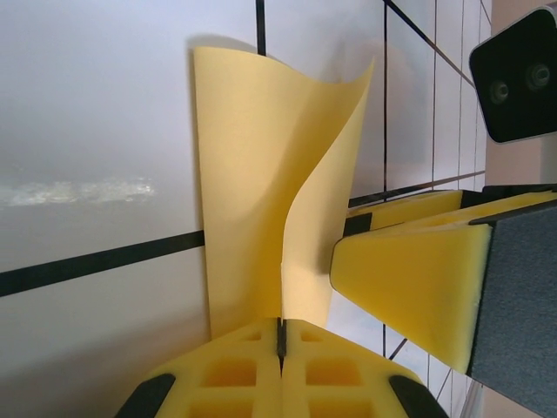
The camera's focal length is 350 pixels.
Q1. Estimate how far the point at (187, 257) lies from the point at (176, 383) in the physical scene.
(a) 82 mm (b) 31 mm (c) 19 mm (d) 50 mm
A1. (b)

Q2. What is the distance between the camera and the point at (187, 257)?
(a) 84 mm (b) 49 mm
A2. (a)

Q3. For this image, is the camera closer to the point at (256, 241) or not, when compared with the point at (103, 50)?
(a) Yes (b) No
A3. (b)

